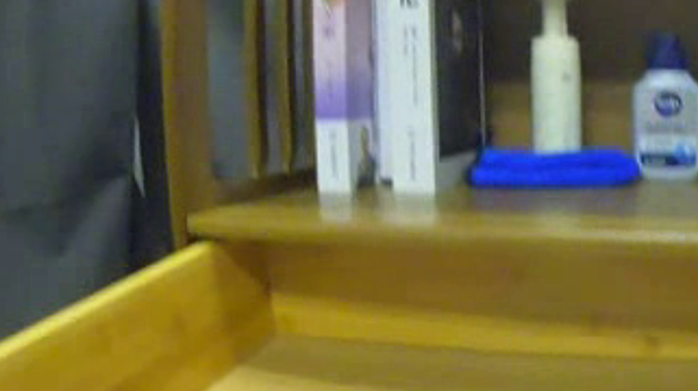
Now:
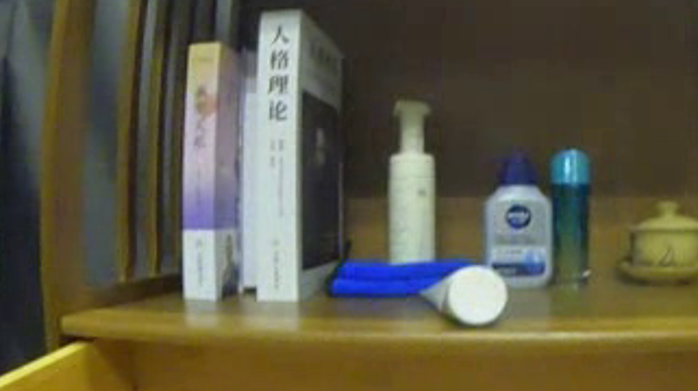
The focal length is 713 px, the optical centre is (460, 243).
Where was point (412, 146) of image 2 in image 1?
[554, 30]
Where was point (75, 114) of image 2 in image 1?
[193, 13]
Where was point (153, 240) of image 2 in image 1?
[285, 131]
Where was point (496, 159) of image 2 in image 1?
[646, 42]
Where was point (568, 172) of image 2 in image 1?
out of view
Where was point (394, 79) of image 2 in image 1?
out of view
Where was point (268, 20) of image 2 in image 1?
out of view
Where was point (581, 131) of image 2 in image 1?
out of view
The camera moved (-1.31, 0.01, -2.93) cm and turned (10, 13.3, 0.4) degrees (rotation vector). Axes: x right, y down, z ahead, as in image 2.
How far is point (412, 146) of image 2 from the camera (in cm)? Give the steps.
Match in image 1: (554, 30)
Lens distortion: too large to triangulate
Depth by eye ≈ 66.4 cm
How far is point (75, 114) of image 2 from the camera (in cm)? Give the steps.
Match in image 1: (193, 13)
Lens distortion: too large to triangulate
Depth by eye ≈ 44.3 cm
